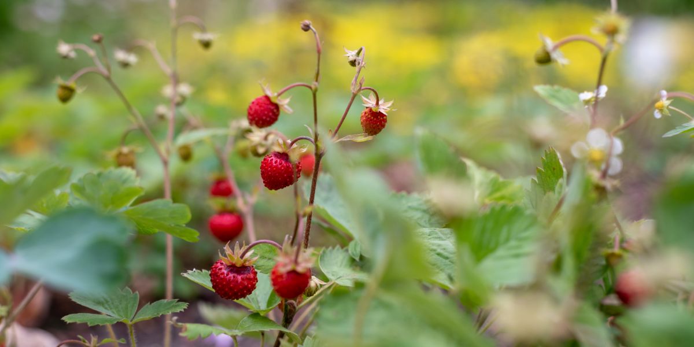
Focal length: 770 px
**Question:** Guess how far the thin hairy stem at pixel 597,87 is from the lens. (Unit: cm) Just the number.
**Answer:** 22.6

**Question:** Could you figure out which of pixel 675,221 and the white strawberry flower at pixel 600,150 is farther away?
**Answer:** white strawberry flower at pixel 600,150

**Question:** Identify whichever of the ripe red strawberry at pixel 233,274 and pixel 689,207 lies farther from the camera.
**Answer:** ripe red strawberry at pixel 233,274

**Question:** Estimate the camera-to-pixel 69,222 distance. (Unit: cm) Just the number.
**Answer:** 16.7

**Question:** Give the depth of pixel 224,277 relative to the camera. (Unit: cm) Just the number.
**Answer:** 21.5

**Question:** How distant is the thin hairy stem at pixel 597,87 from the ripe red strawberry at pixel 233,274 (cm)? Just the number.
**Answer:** 11.8

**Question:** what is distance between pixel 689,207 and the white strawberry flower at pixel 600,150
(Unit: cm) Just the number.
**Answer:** 4.9

